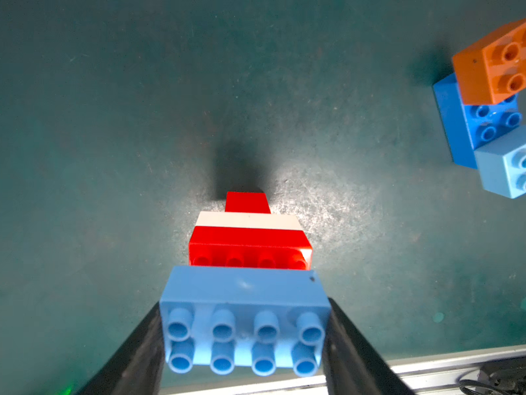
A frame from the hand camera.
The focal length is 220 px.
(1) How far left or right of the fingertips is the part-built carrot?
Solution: In the left-right direction, the part-built carrot is displaced from the claw by 0.3 cm to the right.
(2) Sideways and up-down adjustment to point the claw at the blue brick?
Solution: The end effector points straight at the blue brick after shifting 0.0 cm to the right and 2.4 cm up.
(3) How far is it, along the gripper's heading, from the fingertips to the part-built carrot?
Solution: Moving straight along its axis, the tool tip reaches the level of the part-built carrot after 1.9 cm.
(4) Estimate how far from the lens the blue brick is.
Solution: From where the picture was taken, the blue brick is about 7.8 cm away.
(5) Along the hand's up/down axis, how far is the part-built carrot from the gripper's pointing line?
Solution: Looking through the wrist camera, the vertical separation between the gripper's forward line and the part-built carrot is 2.4 cm up.
